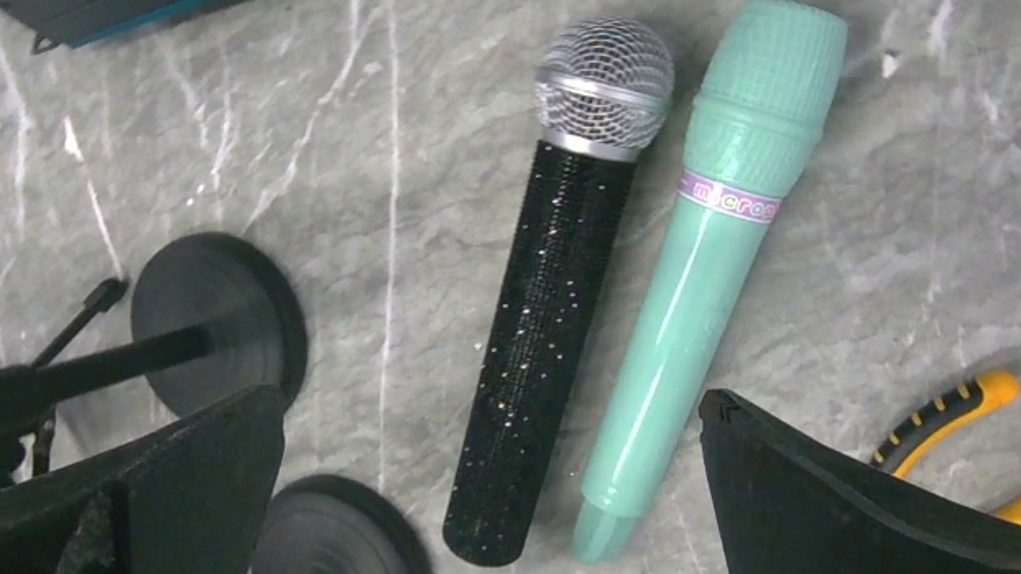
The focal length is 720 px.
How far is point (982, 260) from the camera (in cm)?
25.5
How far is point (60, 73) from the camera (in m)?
0.398
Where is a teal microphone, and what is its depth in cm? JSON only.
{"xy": [762, 104], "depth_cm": 23.1}
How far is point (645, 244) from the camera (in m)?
0.298
